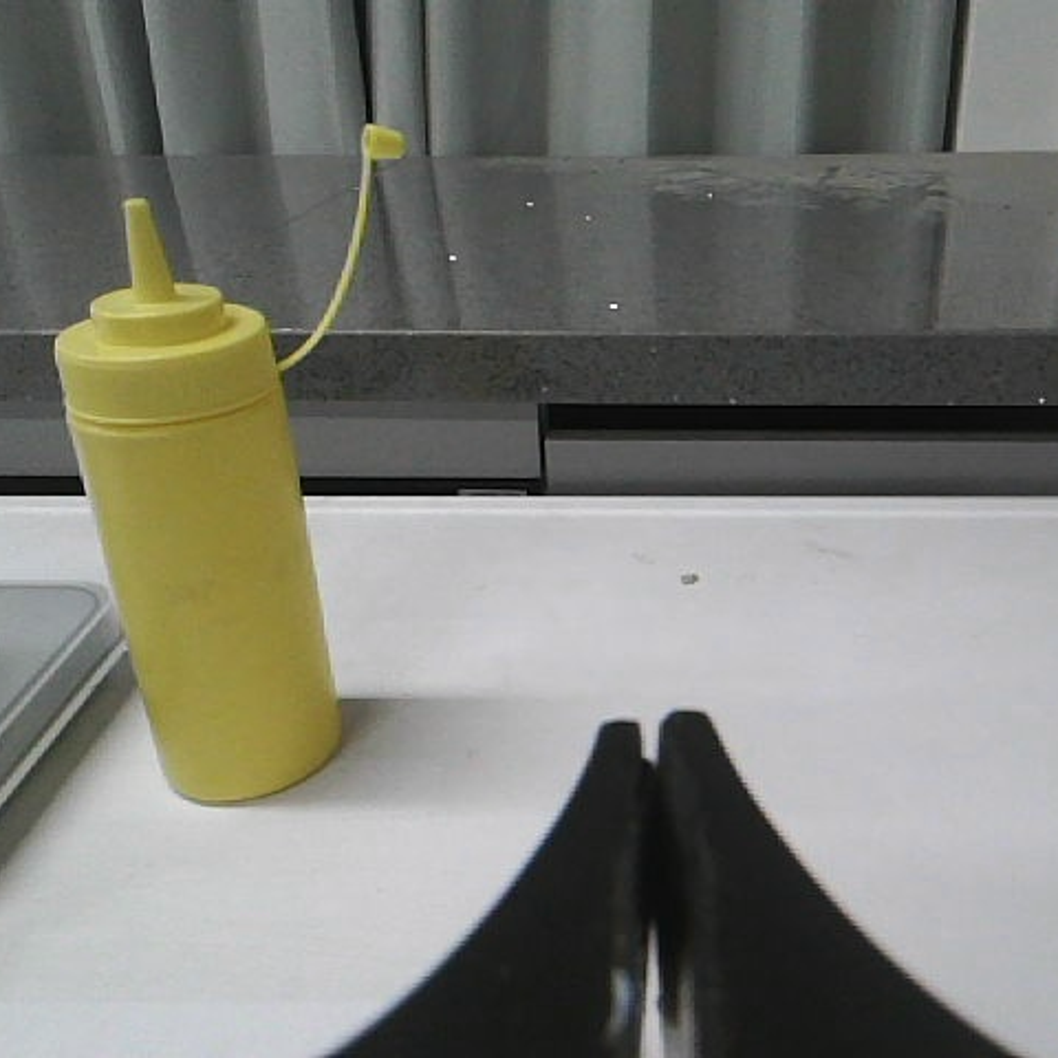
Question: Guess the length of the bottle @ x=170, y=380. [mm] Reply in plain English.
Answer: The longest visible dimension of the bottle @ x=170, y=380 is 199 mm.

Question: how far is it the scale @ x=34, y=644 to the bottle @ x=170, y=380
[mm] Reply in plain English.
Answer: Taking depth into account, the scale @ x=34, y=644 and the bottle @ x=170, y=380 are 158 mm apart.

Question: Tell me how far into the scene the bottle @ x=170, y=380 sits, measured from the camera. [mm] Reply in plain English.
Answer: The distance from the camera to the bottle @ x=170, y=380 is 313 mm.

